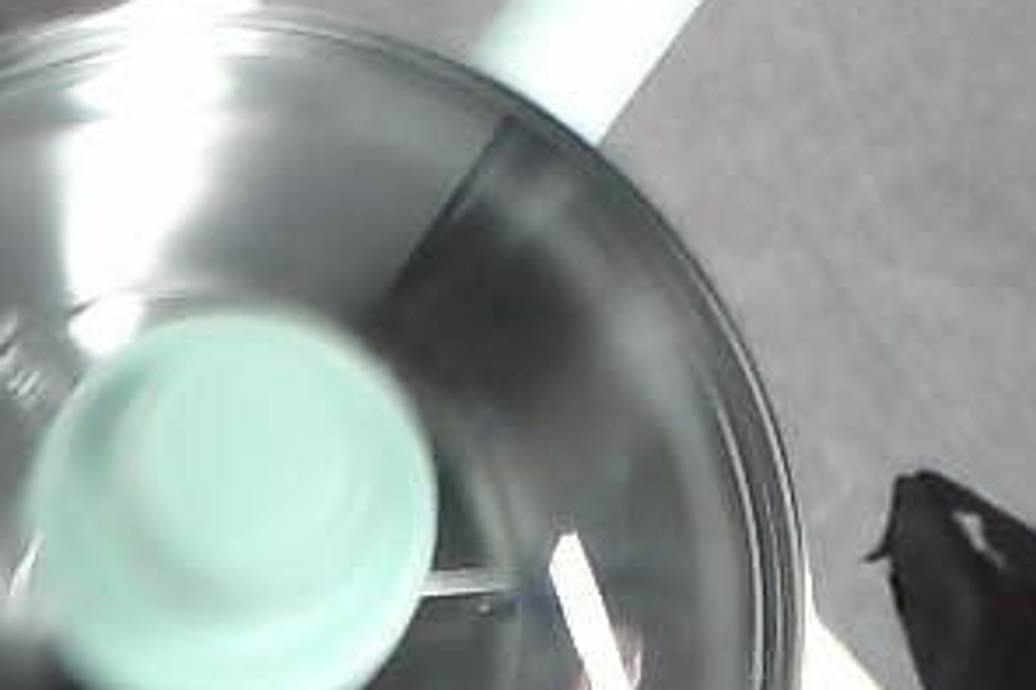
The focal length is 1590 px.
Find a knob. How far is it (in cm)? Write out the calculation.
Position in the image: (229, 516)
Endpoints: (82, 674), (386, 369)
Apparent size = √((386 − 82)² + (674 − 369)²) = 431 px
Actual size ≈ 4.9 cm
Distance from the camera = focal length × actual size / apparent size = 1590 × 4.9 / 431 = 18.1 cm
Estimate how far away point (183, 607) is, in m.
0.18
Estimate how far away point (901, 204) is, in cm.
40.6
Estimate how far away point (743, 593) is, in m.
0.21
